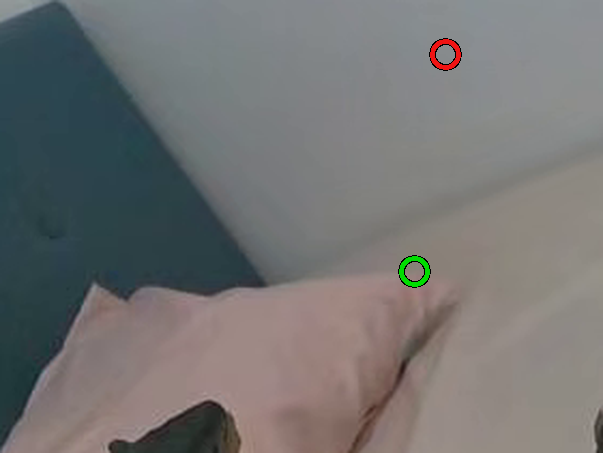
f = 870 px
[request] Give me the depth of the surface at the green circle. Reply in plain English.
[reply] The z-distance from the camera to the surface at the green circle is 87.1 centimetres.
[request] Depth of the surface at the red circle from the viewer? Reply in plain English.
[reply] In this image, the depth of the surface at the red circle is roughly 88.9 centimetres.
